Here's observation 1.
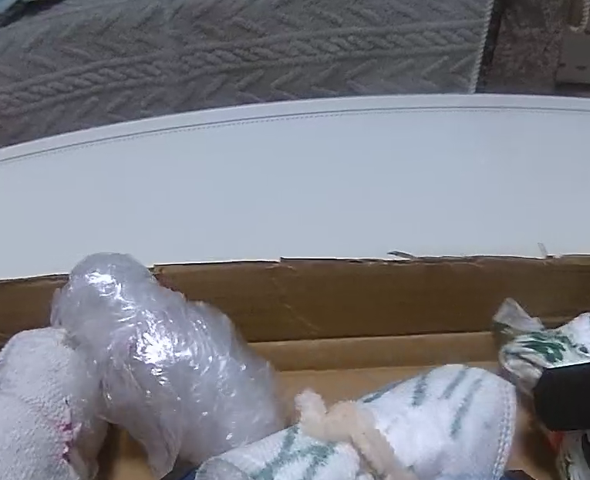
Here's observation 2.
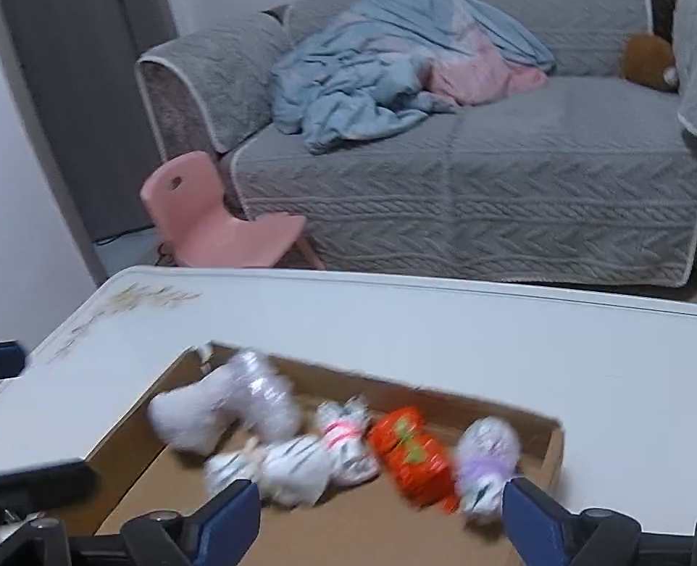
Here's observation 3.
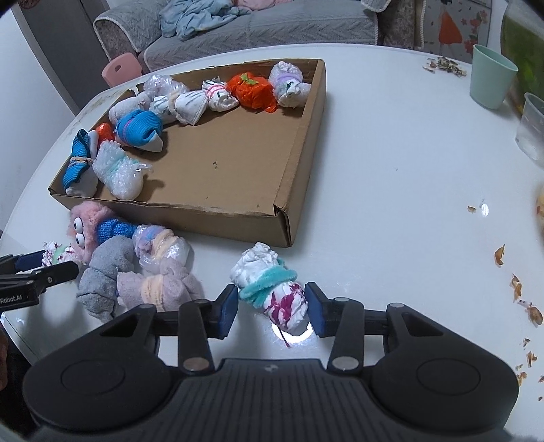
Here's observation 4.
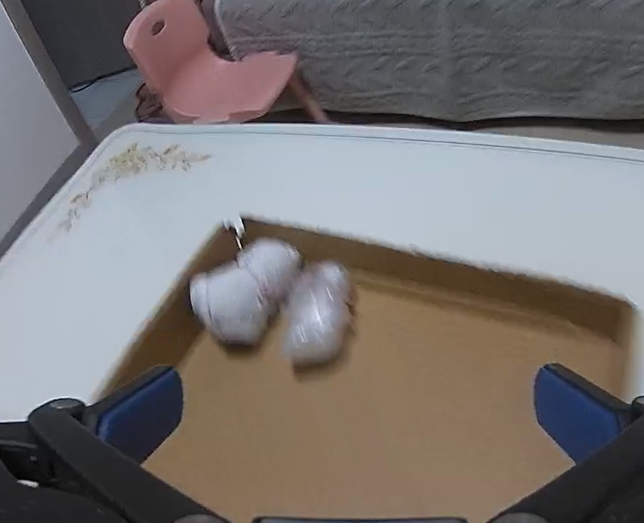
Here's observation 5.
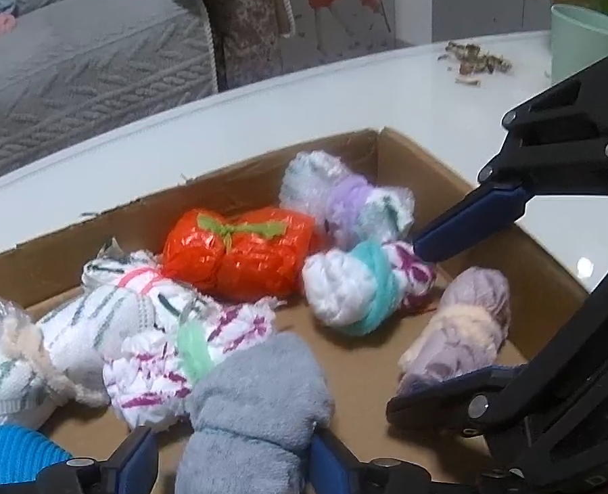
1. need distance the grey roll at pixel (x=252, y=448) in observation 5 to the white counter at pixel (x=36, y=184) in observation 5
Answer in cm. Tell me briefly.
About 28.6 cm apart.
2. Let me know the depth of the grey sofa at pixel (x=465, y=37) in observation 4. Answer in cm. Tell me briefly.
About 104.6 cm.
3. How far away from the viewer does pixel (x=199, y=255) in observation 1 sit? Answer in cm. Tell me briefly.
About 26.5 cm from the camera.
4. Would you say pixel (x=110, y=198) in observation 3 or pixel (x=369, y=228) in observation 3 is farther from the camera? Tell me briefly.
Probably pixel (x=110, y=198) in observation 3.
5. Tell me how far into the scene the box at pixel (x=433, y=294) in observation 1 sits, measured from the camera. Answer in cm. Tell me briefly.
That's 19.4 cm.
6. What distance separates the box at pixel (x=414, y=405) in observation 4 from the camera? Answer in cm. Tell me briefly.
Maybe 32.2 cm.
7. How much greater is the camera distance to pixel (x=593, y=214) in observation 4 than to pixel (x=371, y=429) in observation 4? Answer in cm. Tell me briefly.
Around 6.4 cm deeper.
